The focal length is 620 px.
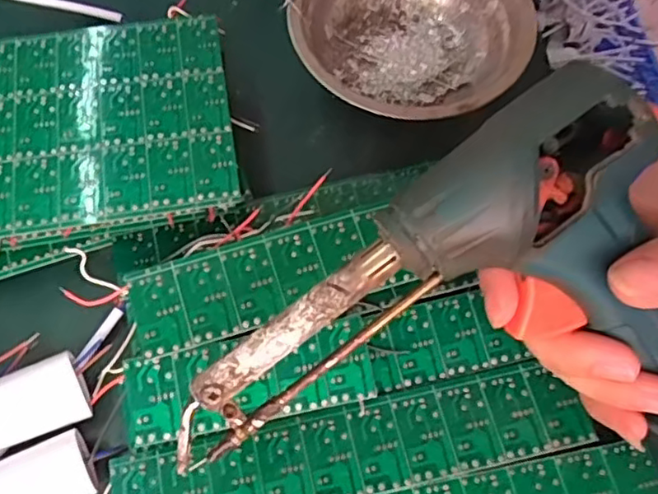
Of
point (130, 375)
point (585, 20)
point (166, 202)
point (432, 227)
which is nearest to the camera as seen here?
point (432, 227)

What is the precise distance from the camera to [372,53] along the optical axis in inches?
14.44

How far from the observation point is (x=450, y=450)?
0.265 m

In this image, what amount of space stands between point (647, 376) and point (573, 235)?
0.212 feet

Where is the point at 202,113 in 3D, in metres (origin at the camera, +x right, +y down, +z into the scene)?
(-0.062, -0.065, 0.298)

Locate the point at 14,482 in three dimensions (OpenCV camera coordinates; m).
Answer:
(-0.129, 0.097, 0.249)

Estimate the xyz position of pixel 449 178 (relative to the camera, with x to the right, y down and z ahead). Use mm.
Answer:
(38, -22, 201)

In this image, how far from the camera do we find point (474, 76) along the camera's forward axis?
35.8 cm

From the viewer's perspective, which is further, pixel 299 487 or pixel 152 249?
pixel 152 249

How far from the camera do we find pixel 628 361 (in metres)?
0.223

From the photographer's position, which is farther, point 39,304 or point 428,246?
point 39,304

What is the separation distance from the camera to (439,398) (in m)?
0.275

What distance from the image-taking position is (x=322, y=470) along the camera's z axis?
260 mm

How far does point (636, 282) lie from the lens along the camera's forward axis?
0.202 metres

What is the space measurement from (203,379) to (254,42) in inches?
9.01

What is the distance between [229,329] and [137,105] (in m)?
0.124

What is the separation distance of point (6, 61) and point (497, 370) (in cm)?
28.2

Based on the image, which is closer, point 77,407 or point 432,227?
point 432,227

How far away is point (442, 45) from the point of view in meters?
0.371

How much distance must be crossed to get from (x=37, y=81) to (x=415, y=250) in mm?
216

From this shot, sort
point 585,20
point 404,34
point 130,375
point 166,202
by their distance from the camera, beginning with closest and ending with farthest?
point 130,375, point 166,202, point 404,34, point 585,20

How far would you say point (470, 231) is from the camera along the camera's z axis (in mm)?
201

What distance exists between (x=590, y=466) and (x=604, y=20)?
79.2cm
